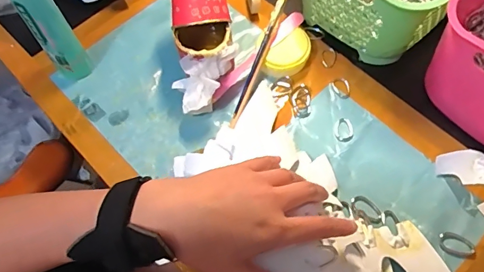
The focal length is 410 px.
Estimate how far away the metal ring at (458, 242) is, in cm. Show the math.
Edge pixels: (439, 237), (475, 253)
Real span ≈ 4.1 cm
Span in the image = √((475 − 439)² + (253 − 237)²) = 39 px
Distance from the camera = focal length × real span / span in the image = 410 × 4.1 / 39 = 43.1 cm
